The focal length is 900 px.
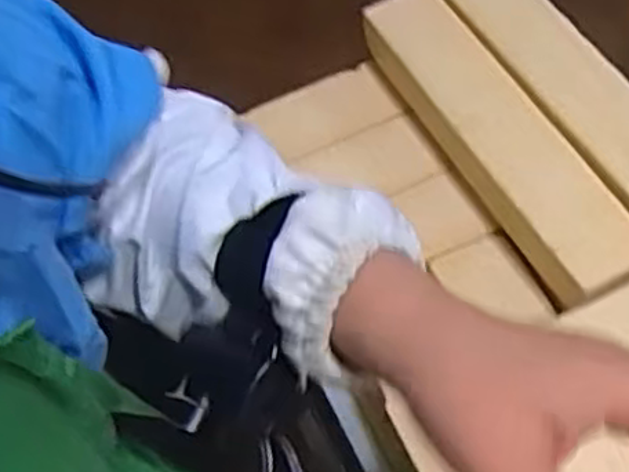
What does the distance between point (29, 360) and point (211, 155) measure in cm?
14.7

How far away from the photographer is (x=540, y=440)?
30.8cm

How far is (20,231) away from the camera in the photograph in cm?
29.2

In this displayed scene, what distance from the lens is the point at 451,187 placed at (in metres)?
0.823

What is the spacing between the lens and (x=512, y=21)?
85.9 centimetres

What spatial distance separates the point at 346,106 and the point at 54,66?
570 millimetres

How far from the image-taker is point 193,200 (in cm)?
39.7

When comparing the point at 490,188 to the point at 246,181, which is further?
the point at 490,188

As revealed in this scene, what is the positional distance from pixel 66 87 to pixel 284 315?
4.96 inches

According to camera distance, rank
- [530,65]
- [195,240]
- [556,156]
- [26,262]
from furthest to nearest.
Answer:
[530,65]
[556,156]
[195,240]
[26,262]

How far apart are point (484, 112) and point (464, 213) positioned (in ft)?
0.306

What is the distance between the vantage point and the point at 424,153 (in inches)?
33.25

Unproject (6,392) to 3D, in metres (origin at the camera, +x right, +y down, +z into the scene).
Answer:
(-0.096, 0.049, 0.290)

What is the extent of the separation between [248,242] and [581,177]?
441 millimetres

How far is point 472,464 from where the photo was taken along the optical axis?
31.4 centimetres

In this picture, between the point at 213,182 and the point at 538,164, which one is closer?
the point at 213,182

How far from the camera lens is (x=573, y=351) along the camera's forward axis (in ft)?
1.042

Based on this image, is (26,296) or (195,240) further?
(195,240)

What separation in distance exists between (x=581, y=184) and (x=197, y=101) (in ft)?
1.347

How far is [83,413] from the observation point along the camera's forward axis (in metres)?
0.337

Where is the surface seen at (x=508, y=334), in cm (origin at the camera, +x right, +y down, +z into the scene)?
(7.0, 3.6, 32.6)

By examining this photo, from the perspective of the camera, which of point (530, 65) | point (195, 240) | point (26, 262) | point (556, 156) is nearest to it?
point (26, 262)

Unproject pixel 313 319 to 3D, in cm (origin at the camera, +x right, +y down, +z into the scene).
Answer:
(0.0, 3.3, 36.6)
